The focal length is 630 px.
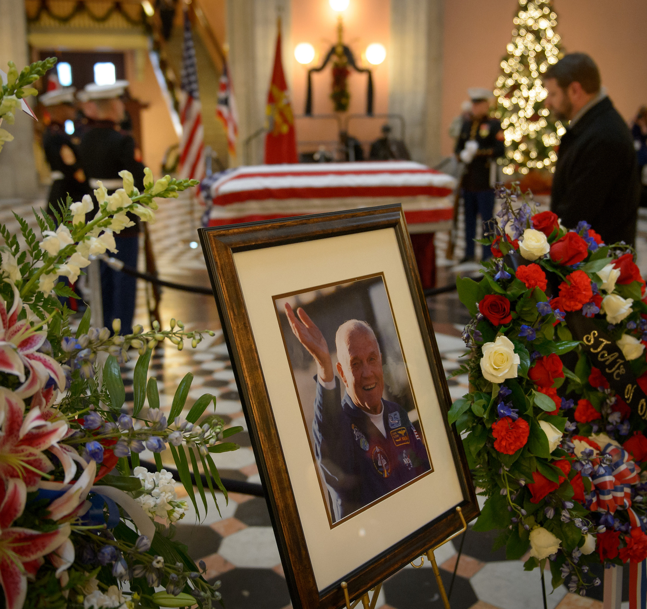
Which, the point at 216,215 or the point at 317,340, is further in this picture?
the point at 216,215

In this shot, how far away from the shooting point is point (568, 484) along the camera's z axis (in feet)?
4.27

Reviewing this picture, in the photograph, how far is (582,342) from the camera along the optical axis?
1442mm

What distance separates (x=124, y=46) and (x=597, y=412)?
21.0 meters

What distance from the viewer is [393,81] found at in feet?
41.9

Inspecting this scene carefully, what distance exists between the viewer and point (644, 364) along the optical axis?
1558 millimetres

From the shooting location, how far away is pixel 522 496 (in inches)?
52.0

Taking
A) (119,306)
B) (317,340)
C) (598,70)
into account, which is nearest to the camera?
(317,340)

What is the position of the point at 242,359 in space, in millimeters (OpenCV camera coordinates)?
(-111, 75, 854)

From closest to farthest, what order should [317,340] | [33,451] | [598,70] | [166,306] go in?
[33,451], [317,340], [598,70], [166,306]

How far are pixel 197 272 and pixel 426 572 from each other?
5.73 meters

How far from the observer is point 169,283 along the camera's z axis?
9.73ft

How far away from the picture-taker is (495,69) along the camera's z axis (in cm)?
1429

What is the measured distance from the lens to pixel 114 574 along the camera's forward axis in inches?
26.2

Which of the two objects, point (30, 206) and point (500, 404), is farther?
point (30, 206)

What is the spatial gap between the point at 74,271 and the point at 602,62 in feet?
51.4

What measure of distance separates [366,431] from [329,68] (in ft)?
41.5

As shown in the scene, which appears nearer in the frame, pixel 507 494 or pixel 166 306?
pixel 507 494

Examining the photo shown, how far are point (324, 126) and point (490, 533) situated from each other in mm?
11417

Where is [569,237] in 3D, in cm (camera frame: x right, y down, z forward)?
(57, -15, 145)

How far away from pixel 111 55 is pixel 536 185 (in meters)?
15.2

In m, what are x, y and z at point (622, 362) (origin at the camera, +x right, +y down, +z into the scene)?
(0.71, 0.14, 1.48)

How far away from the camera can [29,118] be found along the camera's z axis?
14625 mm
